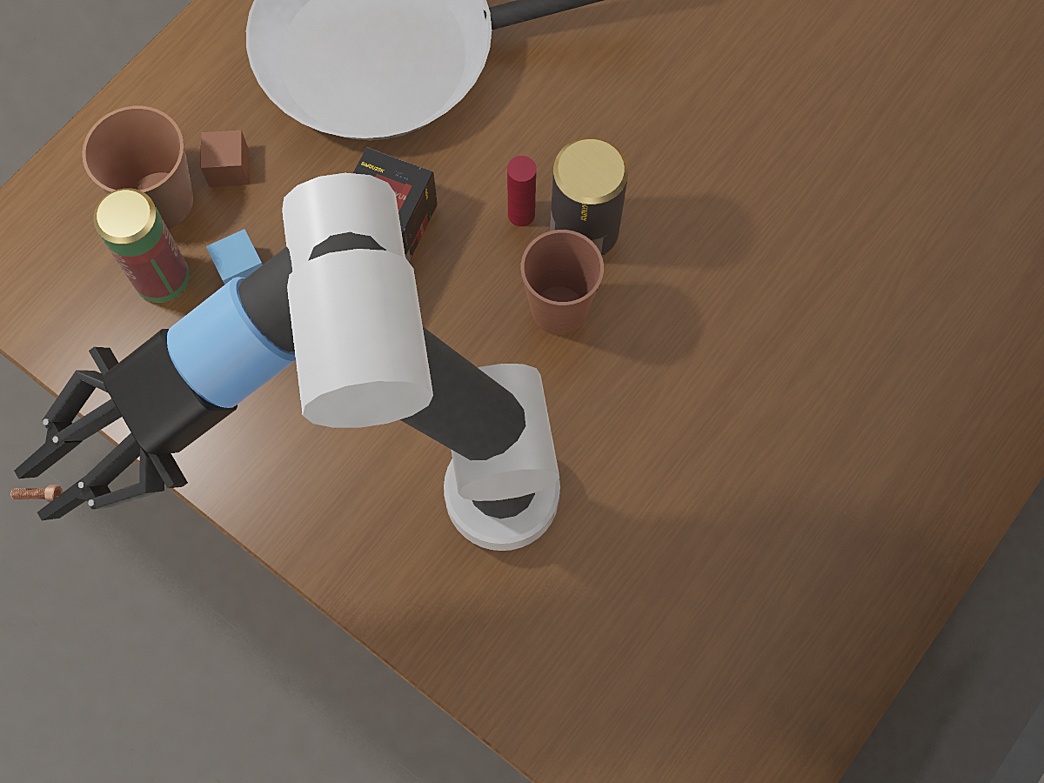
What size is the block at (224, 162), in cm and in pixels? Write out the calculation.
True span ~ 5.2 cm
Edge pixels: (224, 130), (224, 185)
Span in pixels = 185 - 130 = 55 px
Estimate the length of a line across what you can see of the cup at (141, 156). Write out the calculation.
True span ~ 9.9 cm
Edge pixels: (91, 128), (191, 184)
Span in pixels = sqrt((191 - 91)**2 + (184 - 128)**2) = 115 px
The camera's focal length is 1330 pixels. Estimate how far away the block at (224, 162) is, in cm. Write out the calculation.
Distance = focal length * true span / span in pixels = 1330 * 5.2 / 55 = 125.7 cm
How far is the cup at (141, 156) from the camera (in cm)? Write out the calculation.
Distance = focal length * true span / span in pixels = 1330 * 9.9 / 115 = 114.5 cm
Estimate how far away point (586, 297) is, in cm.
115.3
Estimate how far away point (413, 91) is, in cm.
132.6
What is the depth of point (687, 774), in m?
1.112
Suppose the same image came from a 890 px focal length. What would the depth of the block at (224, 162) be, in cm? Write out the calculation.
Distance = focal length * true span / span in pixels = 890 * 5.2 / 55 = 84.1 cm
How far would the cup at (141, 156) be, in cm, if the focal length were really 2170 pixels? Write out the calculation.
Distance = focal length * true span / span in pixels = 2170 * 9.9 / 115 = 186.8 cm
